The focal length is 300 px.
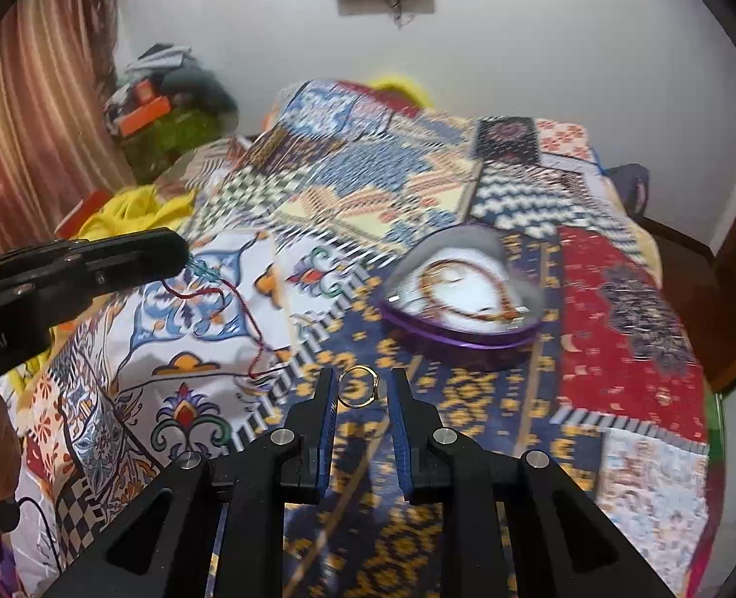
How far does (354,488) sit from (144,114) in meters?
1.69

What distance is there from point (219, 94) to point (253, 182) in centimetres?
133.9

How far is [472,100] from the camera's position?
107.8 centimetres

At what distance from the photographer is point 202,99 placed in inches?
46.99

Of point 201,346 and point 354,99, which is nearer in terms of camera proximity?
point 201,346

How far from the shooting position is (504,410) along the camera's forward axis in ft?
0.48

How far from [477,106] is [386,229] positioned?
1.24m

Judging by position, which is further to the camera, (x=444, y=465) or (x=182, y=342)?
(x=182, y=342)

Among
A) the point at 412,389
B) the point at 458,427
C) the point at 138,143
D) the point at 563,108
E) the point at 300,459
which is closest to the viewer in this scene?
the point at 300,459

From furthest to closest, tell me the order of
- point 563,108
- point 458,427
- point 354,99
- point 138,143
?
point 138,143
point 563,108
point 354,99
point 458,427

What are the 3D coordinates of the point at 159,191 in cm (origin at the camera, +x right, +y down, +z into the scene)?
(-73.7, -38.8, 85.2)

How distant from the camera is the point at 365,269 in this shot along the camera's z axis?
23.9 centimetres

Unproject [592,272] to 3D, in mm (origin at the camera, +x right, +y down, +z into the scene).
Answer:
(185, -23, 201)

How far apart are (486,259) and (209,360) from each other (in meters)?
0.20

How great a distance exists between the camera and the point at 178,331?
181 mm

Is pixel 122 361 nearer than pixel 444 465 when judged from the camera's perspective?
No

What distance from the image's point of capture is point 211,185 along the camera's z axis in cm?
60.1

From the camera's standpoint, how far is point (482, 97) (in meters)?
1.05

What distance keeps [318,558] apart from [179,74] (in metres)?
1.82

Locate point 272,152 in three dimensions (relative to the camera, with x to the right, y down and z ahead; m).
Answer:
(-0.170, -0.266, 0.488)

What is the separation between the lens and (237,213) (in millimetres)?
270

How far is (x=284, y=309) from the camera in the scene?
0.21m
